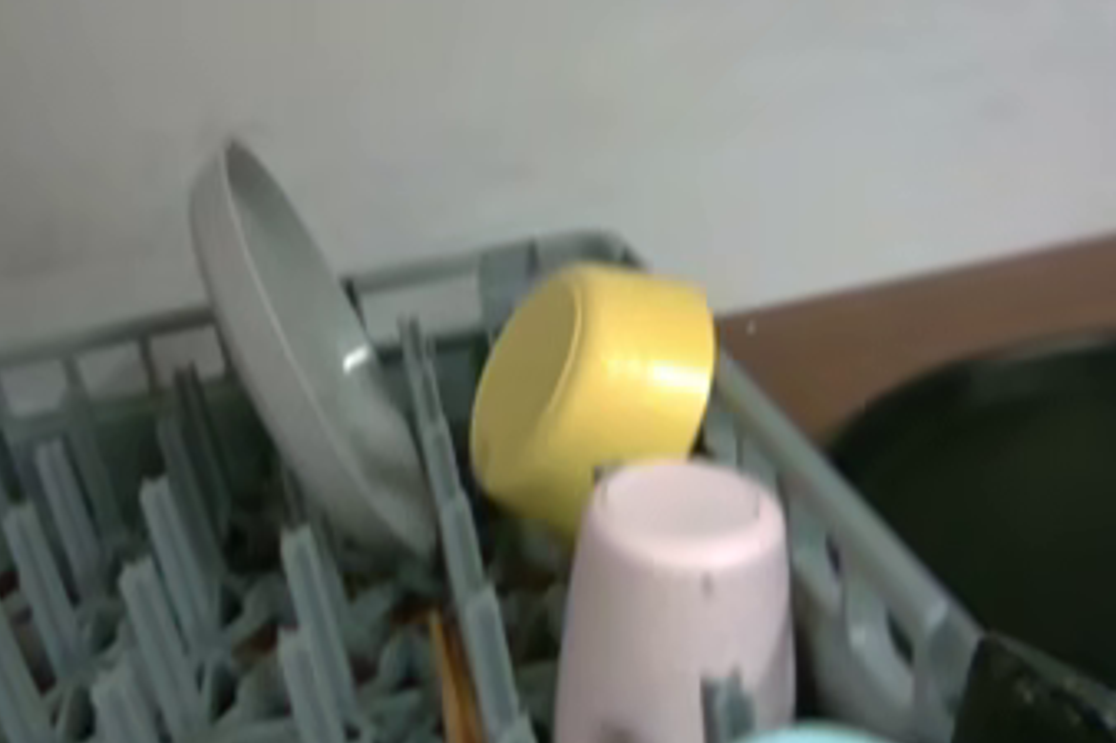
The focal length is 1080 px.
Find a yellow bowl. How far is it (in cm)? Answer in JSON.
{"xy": [599, 368], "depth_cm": 38.4}
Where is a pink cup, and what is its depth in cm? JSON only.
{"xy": [681, 619], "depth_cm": 28.6}
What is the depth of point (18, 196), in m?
0.595
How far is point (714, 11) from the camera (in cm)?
60.1
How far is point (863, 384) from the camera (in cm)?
55.7
